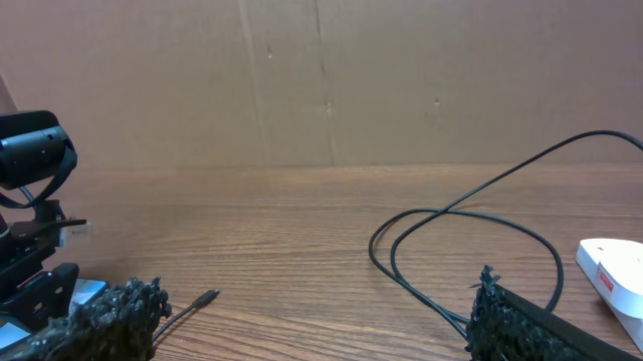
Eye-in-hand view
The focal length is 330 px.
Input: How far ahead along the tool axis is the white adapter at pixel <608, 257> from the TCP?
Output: Around 0.176 m forward.
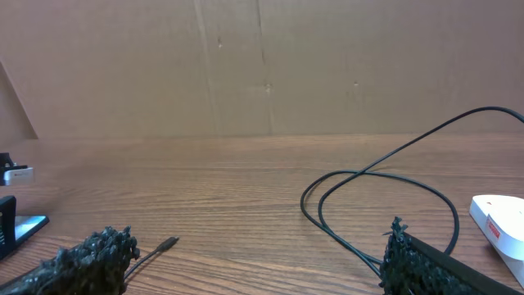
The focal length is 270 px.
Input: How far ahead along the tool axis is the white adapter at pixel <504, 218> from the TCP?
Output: Around 0.142 m forward.
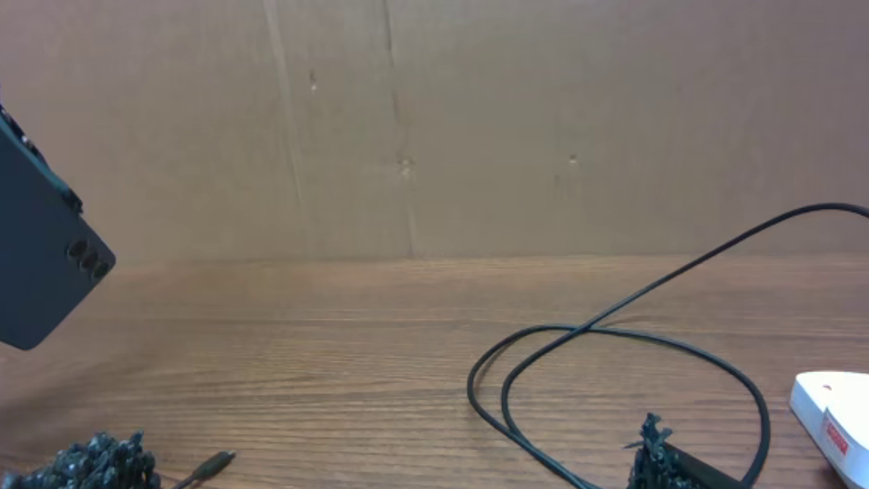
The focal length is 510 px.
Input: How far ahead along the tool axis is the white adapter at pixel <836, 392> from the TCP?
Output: Around 0.185 m forward.
